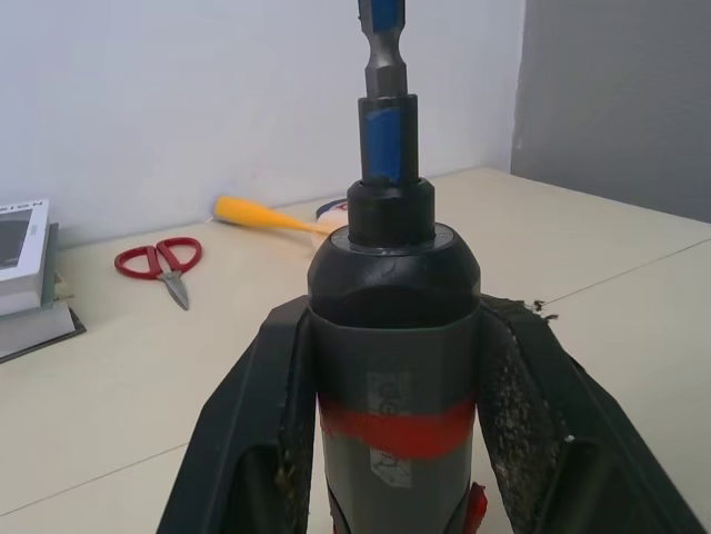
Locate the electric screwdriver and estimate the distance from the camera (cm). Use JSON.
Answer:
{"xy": [391, 335], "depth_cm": 7.7}

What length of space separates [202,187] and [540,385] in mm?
593

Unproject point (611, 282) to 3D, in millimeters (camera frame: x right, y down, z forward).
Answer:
(237, 12, 405)

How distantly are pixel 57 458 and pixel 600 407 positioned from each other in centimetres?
28.5

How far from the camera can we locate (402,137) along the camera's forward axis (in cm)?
7.7

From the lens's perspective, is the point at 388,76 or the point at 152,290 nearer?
the point at 388,76

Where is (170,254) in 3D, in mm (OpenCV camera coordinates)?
(-208, -17, 490)

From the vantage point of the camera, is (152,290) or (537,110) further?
(537,110)

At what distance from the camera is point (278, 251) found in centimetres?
50.1

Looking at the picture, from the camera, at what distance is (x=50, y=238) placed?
0.466 metres

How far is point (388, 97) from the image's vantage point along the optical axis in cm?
7.6

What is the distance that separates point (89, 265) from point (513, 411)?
530 millimetres

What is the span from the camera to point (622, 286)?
0.396 metres

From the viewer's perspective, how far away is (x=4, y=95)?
0.462 m

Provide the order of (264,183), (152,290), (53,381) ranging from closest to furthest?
(53,381)
(152,290)
(264,183)

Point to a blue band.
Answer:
(384, 15)

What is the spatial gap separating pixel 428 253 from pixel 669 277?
43.3cm

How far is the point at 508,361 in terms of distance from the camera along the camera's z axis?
73mm

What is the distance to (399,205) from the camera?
0.079 m
